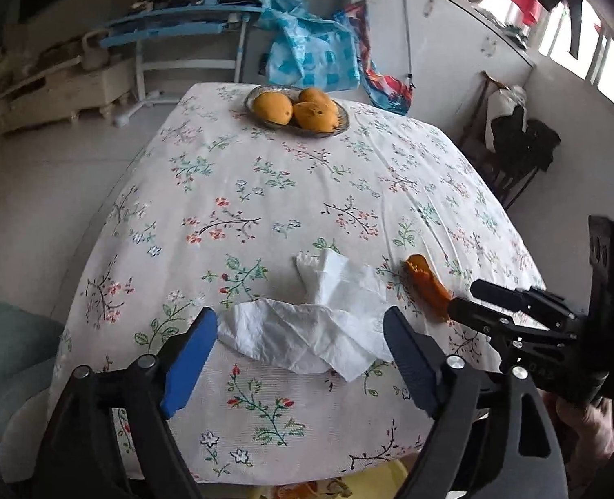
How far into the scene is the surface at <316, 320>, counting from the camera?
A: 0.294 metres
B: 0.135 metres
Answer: B
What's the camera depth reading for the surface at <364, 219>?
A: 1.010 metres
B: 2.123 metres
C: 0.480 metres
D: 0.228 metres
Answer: D
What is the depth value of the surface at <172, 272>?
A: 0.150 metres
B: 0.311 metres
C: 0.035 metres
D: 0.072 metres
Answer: A
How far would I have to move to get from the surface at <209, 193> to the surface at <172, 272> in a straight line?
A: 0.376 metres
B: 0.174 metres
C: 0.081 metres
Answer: C
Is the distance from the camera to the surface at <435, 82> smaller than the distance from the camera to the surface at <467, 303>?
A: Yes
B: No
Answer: B
